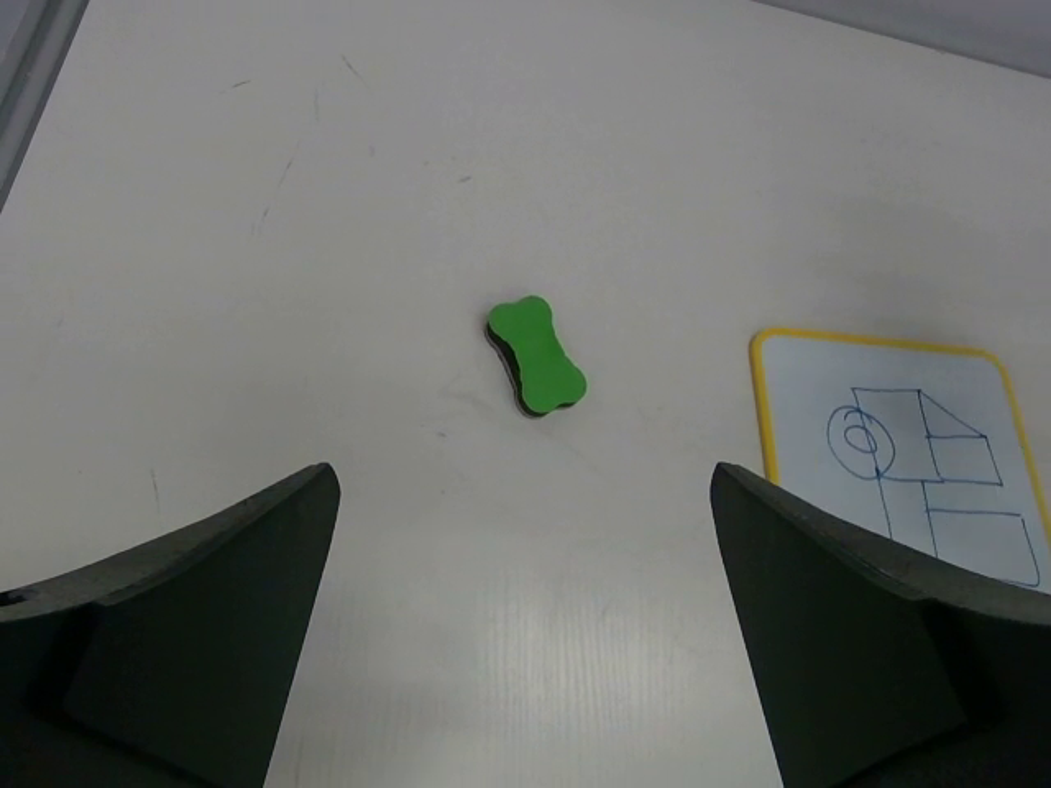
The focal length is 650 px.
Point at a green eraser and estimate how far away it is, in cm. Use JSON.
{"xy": [549, 384], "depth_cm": 38.2}
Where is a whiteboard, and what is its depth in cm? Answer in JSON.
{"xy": [899, 435], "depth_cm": 43.4}
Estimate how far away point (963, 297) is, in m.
0.495
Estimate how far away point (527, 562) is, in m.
0.356
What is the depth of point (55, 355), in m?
0.344
